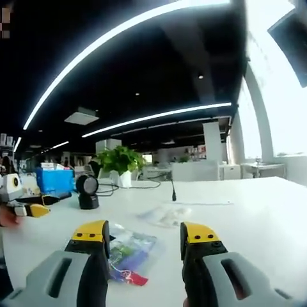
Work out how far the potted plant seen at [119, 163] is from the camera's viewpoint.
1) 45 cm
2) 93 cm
2)
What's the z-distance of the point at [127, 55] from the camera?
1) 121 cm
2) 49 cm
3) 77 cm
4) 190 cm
4)
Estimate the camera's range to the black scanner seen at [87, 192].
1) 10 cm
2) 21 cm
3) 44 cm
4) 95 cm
3)
